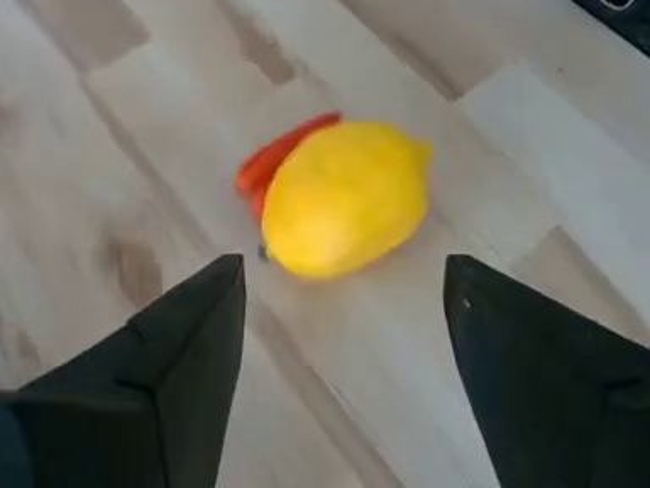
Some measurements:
<question>Quick check: width of the lemon? Round it.</question>
<answer>Maybe 6 cm.</answer>
